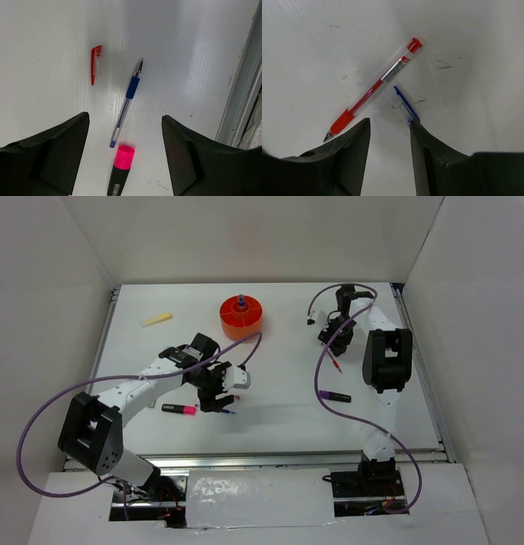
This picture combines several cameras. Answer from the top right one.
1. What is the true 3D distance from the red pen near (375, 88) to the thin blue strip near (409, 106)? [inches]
1.4 in
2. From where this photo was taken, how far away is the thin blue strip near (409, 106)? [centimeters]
15.4 cm
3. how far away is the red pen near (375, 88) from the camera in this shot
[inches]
5.5 in
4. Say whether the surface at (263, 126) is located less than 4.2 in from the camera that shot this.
nope
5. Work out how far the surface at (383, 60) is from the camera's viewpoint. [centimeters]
13.0 cm
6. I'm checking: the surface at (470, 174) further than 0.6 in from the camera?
yep
